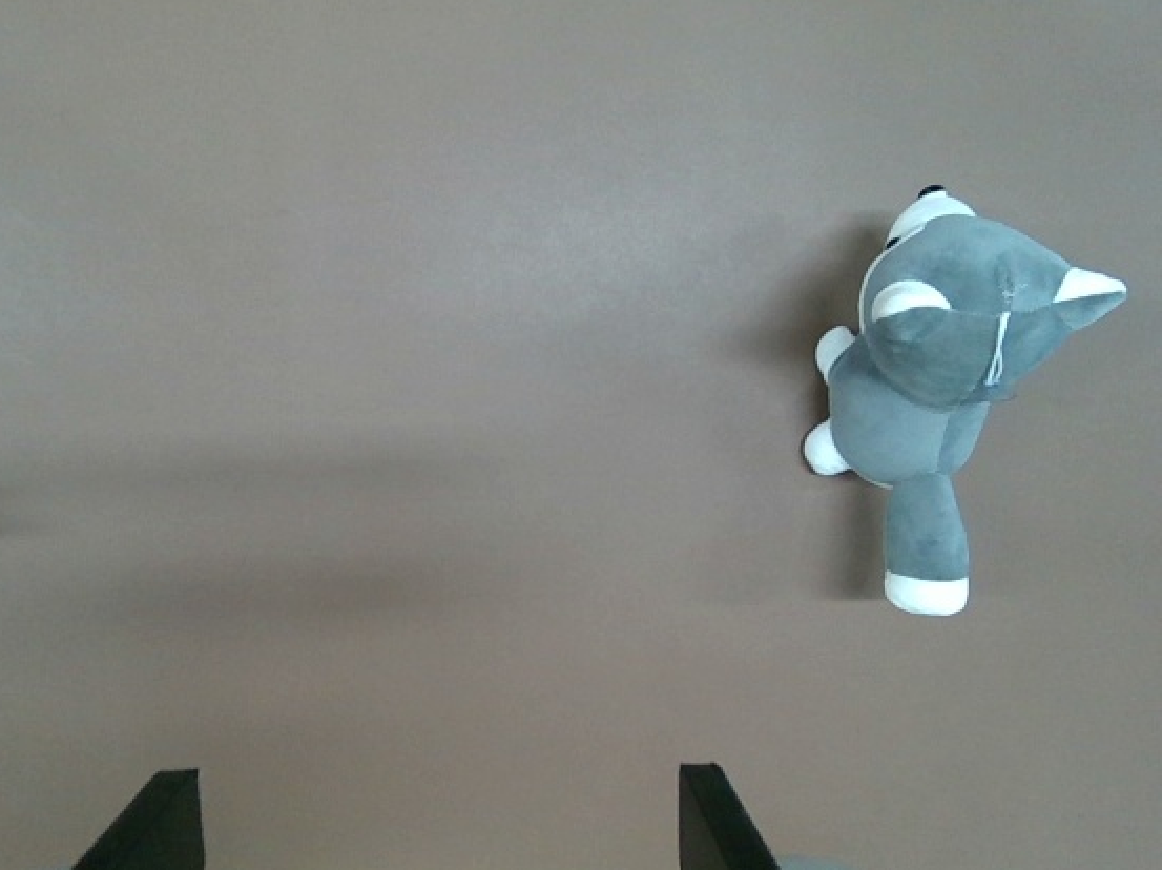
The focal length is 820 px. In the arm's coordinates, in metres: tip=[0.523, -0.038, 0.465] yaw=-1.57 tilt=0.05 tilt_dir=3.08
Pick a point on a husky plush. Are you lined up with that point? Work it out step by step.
Husky plush: pixel (967, 303)
Going straight down, the gripper lands at: (476, 461)
Offset right in the image ≈ 0.284 m
Offset up in the image ≈ 0.108 m
Image right, in the arm's axes = (cos(yaw), sin(yaw)) = (cos(-1.57), sin(-1.57)) = (0.001, -1.000)
Image up, in the arm's axes = (-sin(yaw), cos(yaw)) = (1.000, 0.001)
Move = offset right × image right + offset up × image up = 0.284 × (0.001, -1.000) + 0.108 × (1.000, 0.001) = (0.108, -0.284) m
Target = tip + move = (0.523, -0.038) + (0.108, -0.284) = (0.631, -0.322) m
Distance to move = √(0.108² + (-0.284)²) = 0.304 m
Lined up (within 0.02 m)? 0.304 ≥ 0.02, so no
